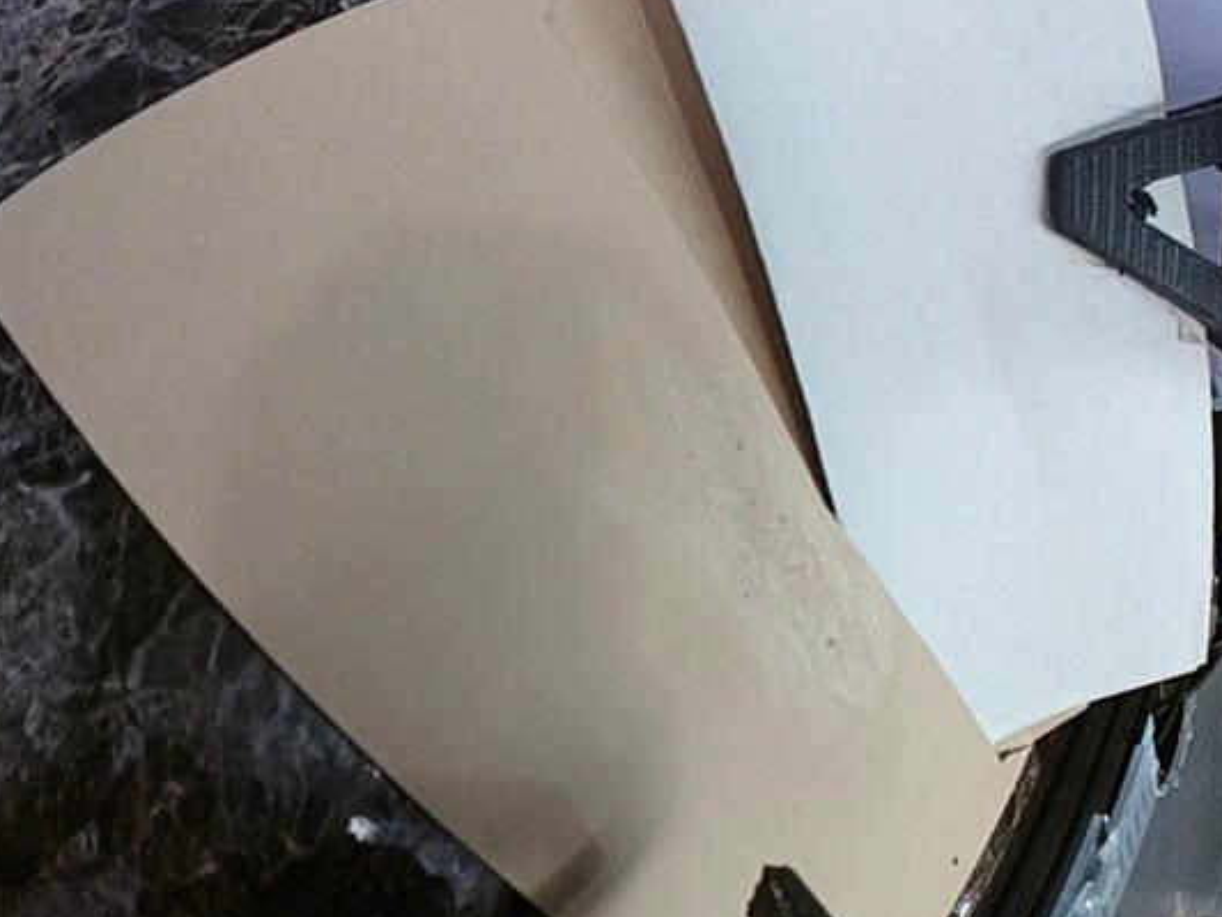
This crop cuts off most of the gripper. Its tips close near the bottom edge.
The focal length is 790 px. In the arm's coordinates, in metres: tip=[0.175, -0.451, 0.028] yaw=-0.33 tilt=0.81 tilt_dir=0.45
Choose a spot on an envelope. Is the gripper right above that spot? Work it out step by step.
Envelope: pixel (391, 309)
Spot straight below the gripper: (545, 877)
Gap right in the picture ≈ -0.024 m
Gap up in the picture ≈ 0.079 m
Picture right, in the arm's axes = (cos(yaw), sin(yaw)) = (cos(-0.33), sin(-0.33)) = (0.946, -0.324)
Picture up, in the arm's axes = (-sin(yaw), cos(yaw)) = (0.324, 0.946)
Move = gap right × picture right + gap up × picture up = -0.024 × (0.946, -0.324) + 0.079 × (0.324, 0.946) = (0.003, 0.083) m
Goal = tip + move = (0.175, -0.451) + (0.003, 0.083) = (0.178, -0.368) m
Distance to move = √(0.003² + 0.083²) = 0.083 m
Lined up (within 0.02 m)? 0.083 ≥ 0.02, so no
